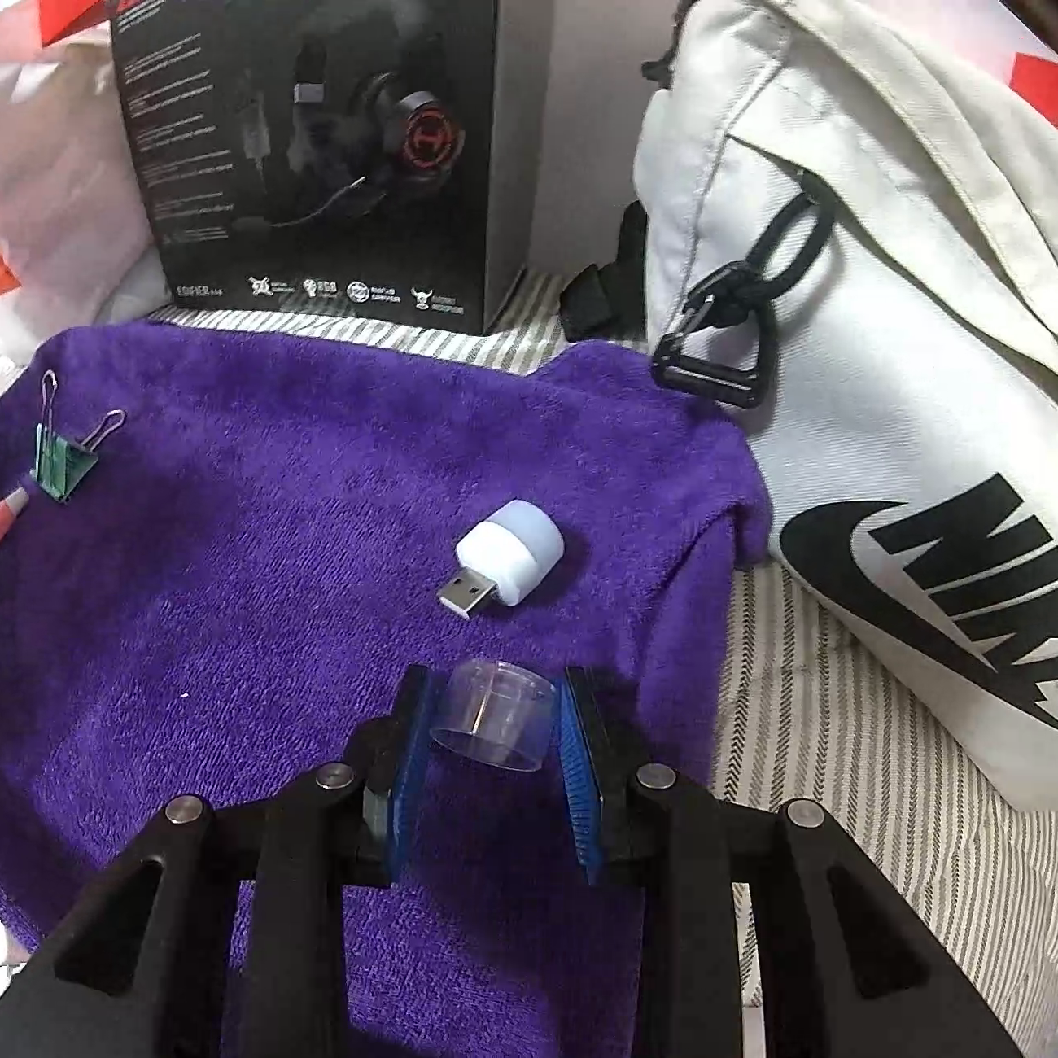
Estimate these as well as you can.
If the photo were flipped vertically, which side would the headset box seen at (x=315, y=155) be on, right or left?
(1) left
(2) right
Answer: 1
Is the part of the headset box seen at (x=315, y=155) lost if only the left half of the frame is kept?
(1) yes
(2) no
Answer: 2
